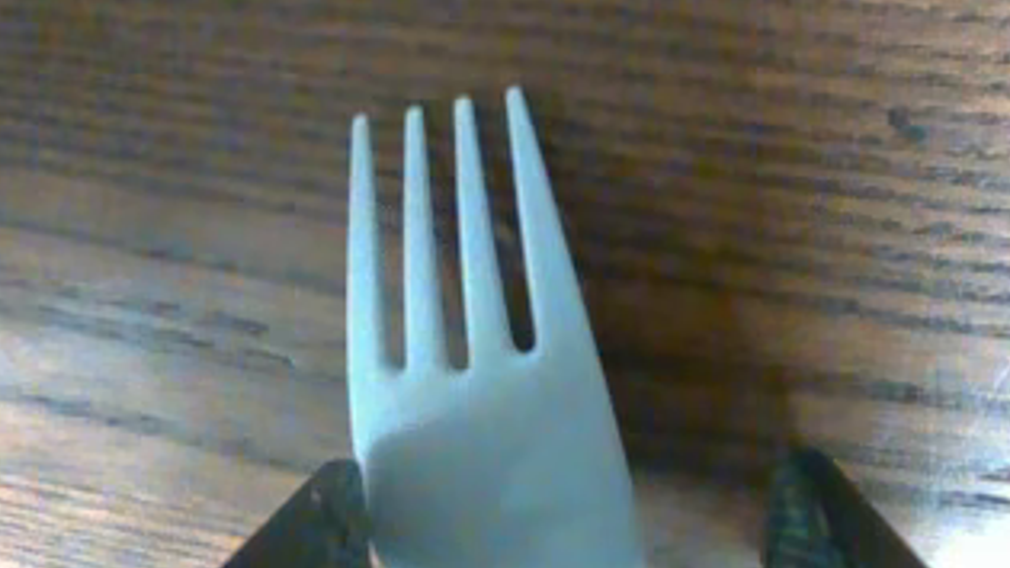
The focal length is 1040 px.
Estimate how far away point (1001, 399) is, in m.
0.09
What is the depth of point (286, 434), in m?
0.11
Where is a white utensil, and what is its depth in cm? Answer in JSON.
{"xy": [482, 441], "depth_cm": 9.4}
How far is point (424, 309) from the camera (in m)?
0.10
